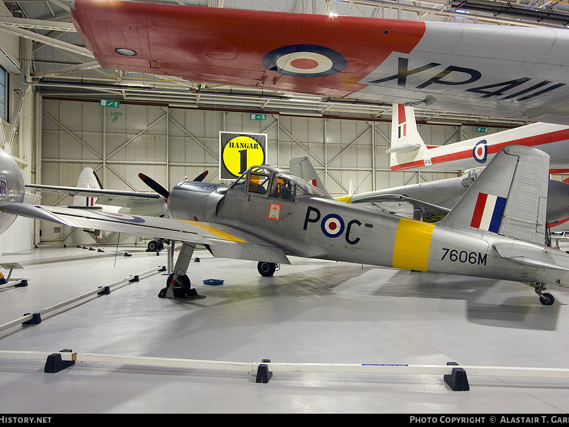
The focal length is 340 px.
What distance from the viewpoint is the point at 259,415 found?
2.20m

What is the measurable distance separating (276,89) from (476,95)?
330 centimetres

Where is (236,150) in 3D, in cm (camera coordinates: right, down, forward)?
(-255, -335, 1835)

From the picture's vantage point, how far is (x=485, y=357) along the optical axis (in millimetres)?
3199

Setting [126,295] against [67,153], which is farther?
[67,153]

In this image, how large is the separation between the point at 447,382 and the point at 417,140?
12.5 m

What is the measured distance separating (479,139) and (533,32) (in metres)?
6.97

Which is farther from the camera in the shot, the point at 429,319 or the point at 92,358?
the point at 429,319

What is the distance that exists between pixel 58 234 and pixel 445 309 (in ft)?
76.3

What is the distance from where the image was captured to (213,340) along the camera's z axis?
12.2ft

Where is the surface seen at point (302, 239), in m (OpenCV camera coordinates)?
(0.33, 0.47, 6.23)

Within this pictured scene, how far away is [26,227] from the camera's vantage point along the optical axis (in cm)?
1744

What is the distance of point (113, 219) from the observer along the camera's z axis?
460cm

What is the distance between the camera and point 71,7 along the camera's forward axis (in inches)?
153

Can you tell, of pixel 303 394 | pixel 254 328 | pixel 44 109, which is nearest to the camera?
pixel 303 394

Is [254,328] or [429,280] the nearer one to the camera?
[254,328]

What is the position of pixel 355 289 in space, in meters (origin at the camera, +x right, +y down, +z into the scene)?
(1.43, 1.52, 6.85)

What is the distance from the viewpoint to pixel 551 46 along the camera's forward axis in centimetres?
424

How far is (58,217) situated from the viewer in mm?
3802

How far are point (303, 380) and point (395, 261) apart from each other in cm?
325

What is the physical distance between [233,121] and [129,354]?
22072mm

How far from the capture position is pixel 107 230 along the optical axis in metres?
4.11

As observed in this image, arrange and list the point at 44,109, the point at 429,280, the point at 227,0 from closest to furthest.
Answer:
the point at 429,280
the point at 227,0
the point at 44,109
